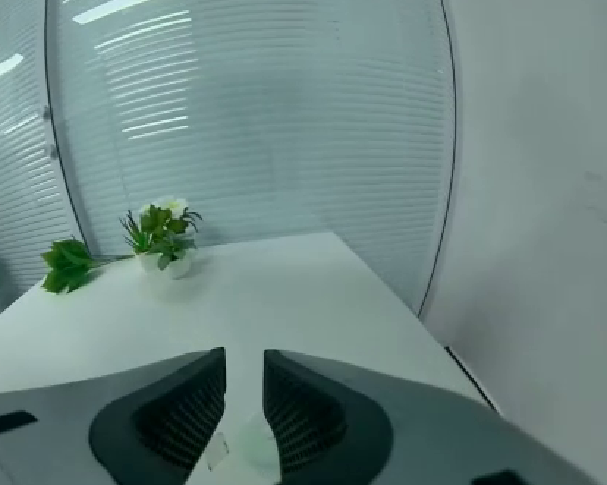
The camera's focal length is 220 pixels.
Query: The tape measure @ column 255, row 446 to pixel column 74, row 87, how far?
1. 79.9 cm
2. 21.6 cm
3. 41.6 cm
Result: 1
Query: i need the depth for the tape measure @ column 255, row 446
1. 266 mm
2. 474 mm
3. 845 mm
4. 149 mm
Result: 4
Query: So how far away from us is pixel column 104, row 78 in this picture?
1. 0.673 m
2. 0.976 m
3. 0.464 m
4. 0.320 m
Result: 4
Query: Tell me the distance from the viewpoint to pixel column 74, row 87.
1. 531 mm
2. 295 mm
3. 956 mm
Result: 2
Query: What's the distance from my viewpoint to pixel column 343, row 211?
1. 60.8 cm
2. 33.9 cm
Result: 1
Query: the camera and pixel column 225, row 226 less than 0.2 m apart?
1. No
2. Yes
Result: 1
